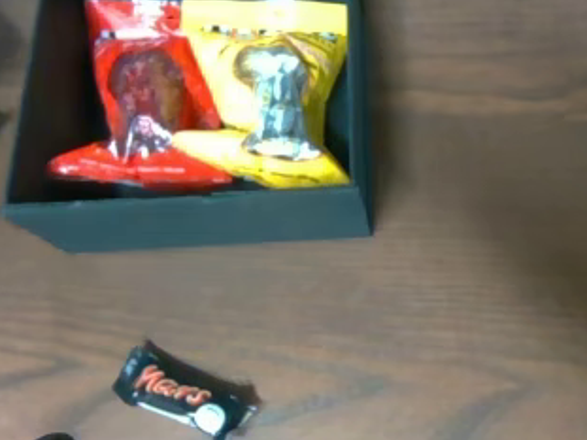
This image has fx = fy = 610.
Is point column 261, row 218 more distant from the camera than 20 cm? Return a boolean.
True
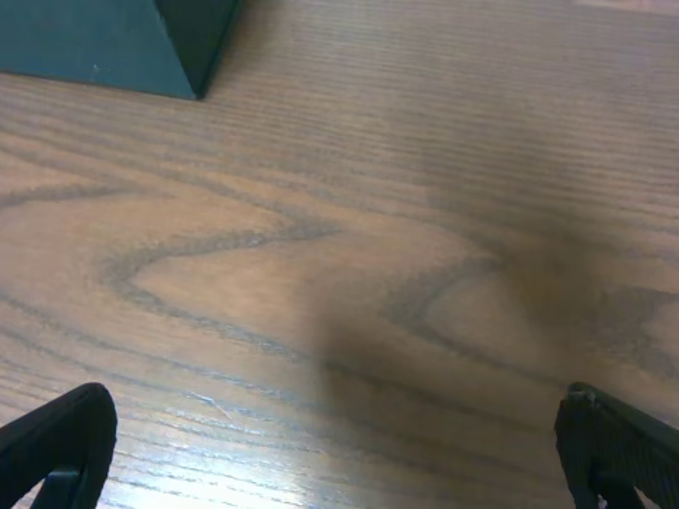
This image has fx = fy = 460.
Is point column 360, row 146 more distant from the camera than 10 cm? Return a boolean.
True
